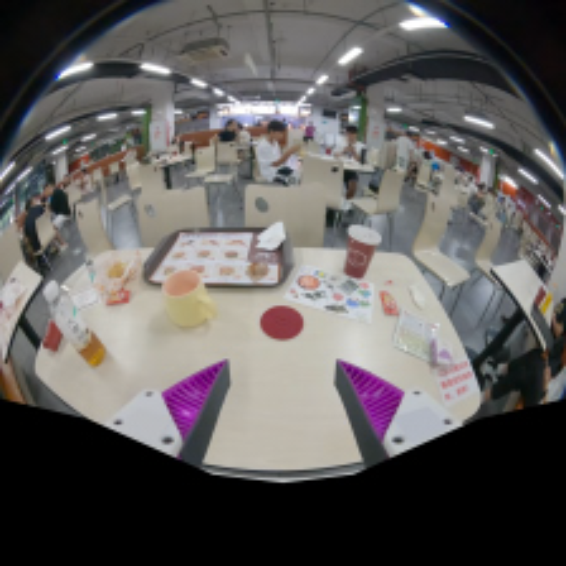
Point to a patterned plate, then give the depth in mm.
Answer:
(332, 294), 532 mm

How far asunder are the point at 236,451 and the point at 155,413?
267 mm

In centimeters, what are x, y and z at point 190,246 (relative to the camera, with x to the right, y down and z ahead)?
(-29.9, -11.6, 66.5)

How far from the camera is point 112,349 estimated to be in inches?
14.17

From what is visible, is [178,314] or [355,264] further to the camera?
[355,264]

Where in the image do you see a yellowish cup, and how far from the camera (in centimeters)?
[185,296], 38.3 centimeters

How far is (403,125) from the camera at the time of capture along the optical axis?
5.206 m

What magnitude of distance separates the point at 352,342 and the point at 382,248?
2304 mm

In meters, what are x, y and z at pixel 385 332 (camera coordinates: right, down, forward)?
(0.226, 0.111, 0.444)

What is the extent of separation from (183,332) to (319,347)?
28.2 centimetres

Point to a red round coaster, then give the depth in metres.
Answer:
[281, 322], 0.461 metres

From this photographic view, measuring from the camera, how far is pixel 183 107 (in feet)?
17.148

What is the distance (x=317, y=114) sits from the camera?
18.874 ft

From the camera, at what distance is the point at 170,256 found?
627 mm

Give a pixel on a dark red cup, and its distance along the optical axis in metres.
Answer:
(362, 251), 0.524 metres

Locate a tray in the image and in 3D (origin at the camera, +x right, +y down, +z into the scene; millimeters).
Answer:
(218, 258), at (-186, -67, 614)

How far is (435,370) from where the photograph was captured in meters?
0.358

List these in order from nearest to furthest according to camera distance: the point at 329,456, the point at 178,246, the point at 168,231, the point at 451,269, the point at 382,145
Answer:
1. the point at 329,456
2. the point at 178,246
3. the point at 168,231
4. the point at 451,269
5. the point at 382,145

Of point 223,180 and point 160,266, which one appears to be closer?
point 160,266

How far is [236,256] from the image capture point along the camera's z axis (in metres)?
0.624

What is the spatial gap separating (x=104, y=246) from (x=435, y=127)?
8.993 meters

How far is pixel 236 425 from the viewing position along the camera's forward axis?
288 mm

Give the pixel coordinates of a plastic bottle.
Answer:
(87, 342)
